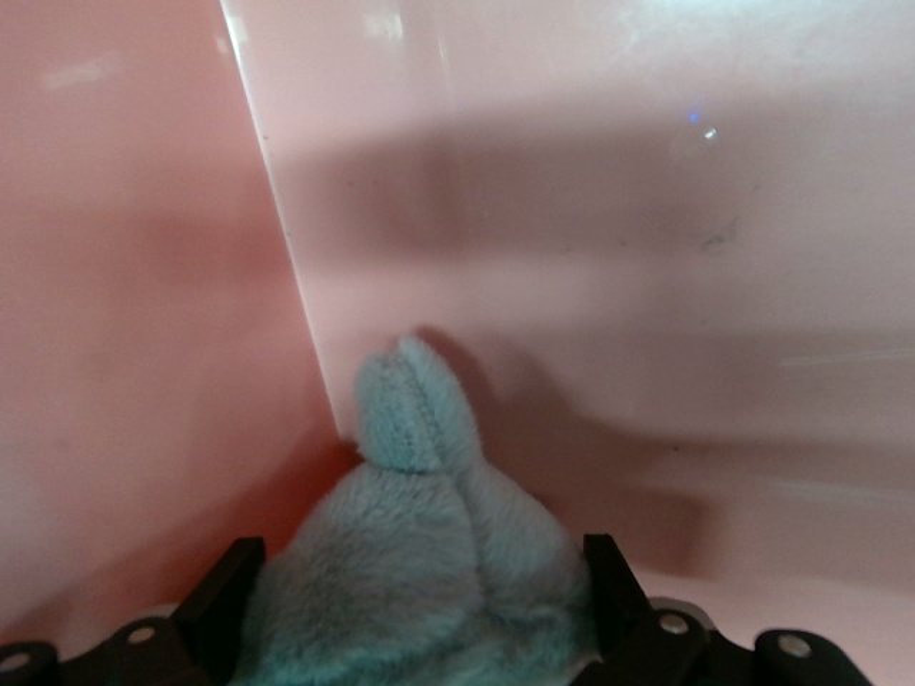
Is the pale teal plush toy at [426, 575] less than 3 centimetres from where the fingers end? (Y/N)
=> N.
